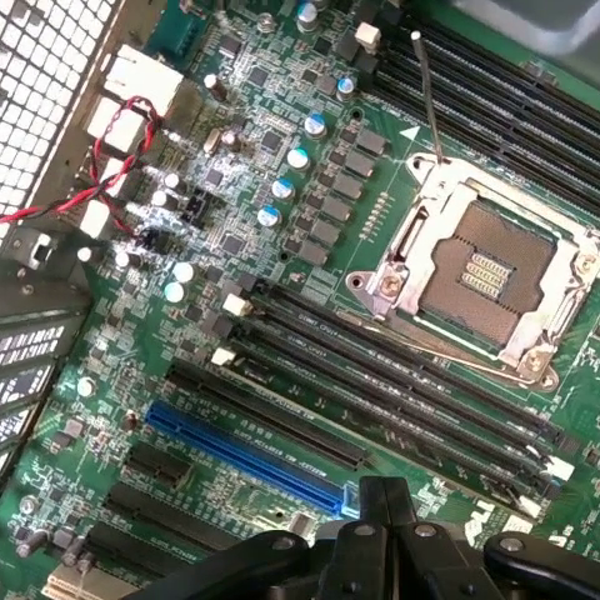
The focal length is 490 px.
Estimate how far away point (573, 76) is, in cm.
20.6
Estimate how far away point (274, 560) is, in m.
0.093
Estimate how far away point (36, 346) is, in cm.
18.3
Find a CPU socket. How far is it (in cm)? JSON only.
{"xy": [485, 268], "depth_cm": 21.1}
